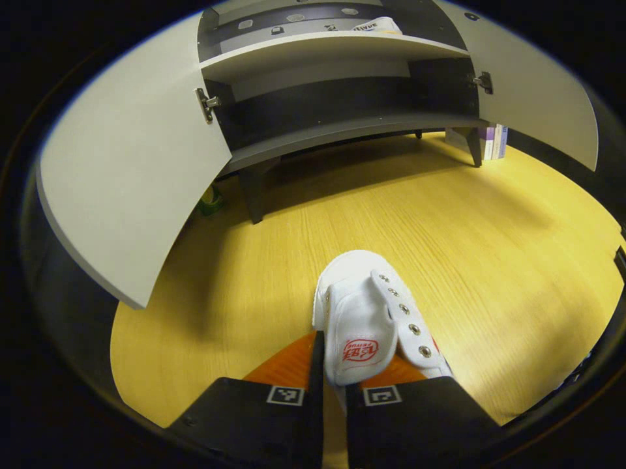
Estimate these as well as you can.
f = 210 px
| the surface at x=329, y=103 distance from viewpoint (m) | 0.42 |
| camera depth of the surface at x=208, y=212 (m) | 0.41 |
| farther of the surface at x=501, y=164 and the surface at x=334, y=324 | surface at x=501, y=164 |
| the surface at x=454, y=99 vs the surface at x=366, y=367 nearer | surface at x=366, y=367 |
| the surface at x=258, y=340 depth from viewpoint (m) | 0.19 |
